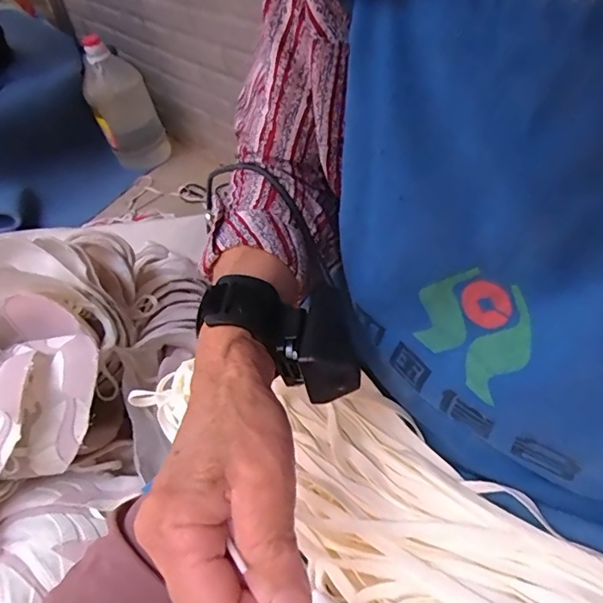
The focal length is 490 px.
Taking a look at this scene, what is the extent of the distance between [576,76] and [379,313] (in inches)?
6.83

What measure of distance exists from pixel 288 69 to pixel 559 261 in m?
0.172

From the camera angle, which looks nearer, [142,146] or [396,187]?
[396,187]

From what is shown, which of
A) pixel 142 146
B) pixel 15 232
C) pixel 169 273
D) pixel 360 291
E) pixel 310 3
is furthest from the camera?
pixel 142 146

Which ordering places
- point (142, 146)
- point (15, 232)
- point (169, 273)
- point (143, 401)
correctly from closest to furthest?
point (143, 401)
point (169, 273)
point (15, 232)
point (142, 146)

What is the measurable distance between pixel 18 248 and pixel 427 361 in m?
0.578

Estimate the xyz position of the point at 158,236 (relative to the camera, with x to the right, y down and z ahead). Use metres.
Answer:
(-0.298, -0.135, 1.008)

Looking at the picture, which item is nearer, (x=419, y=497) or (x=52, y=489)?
(x=419, y=497)

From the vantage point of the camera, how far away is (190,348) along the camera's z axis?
770mm

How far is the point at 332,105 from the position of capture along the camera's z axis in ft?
0.854

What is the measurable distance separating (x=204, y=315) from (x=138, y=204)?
1.176 metres

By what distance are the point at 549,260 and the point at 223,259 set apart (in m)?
0.178

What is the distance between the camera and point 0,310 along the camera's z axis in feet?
2.090

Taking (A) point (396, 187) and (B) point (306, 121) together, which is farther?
(B) point (306, 121)

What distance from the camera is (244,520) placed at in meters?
0.193

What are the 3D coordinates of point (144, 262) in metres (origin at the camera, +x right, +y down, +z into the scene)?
(-0.303, -0.075, 0.932)

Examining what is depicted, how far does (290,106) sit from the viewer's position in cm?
27.8

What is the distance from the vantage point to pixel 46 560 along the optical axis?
0.566 m

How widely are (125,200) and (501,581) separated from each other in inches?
50.80

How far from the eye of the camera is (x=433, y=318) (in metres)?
0.268

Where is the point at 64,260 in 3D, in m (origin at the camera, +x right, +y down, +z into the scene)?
(-0.338, -0.059, 0.690)

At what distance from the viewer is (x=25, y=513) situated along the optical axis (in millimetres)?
611

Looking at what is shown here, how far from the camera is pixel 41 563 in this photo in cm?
56.4
